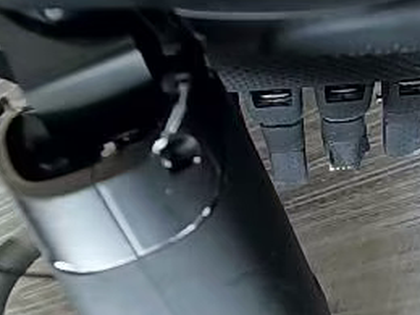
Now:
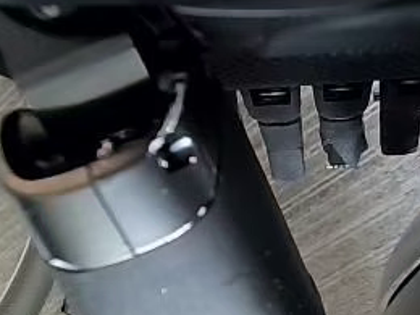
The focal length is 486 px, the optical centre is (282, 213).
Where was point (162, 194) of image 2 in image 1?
moved
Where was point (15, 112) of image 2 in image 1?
on the gripper
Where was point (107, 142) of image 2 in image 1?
on the gripper
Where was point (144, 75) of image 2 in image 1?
on the gripper
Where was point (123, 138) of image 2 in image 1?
on the gripper
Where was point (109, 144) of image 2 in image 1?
on the gripper
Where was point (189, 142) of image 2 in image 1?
on the gripper
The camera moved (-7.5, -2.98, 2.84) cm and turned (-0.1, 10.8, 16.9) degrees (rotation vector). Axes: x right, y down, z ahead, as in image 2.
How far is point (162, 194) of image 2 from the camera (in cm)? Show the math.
In image 1: it moved, so can't triangulate
Depth by eye ≈ 6.2 cm
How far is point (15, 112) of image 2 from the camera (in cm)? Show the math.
In image 1: it moves with the camera, so can't triangulate
Depth by eye ≈ 6.5 cm
